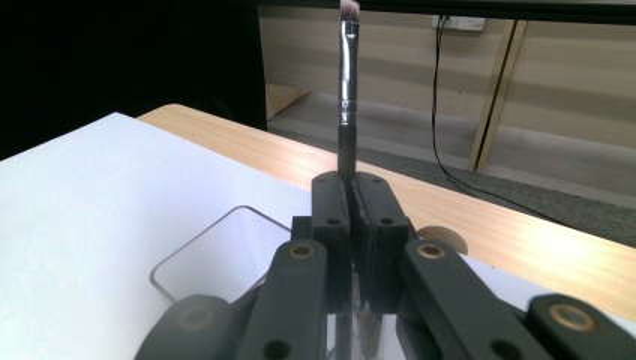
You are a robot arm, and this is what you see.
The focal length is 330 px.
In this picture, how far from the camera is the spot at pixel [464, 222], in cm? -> ~32.7cm
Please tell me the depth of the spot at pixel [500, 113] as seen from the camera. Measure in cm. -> ~124.3cm
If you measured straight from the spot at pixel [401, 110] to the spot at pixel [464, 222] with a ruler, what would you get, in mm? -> ~1235mm
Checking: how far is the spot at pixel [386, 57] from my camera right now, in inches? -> ~53.0in
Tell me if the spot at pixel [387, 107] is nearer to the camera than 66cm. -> nope
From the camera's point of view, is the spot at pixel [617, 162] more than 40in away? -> yep
